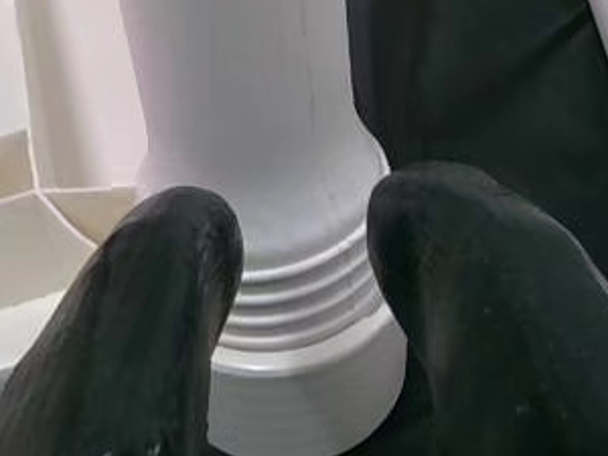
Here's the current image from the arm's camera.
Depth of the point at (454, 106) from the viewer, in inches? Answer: 9.0 in.
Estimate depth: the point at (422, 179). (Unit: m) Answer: 0.096 m.
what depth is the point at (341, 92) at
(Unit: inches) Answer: 5.0 in.
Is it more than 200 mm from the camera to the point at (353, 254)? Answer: No.
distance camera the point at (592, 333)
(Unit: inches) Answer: 2.6 in.
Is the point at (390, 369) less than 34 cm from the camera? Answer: Yes.
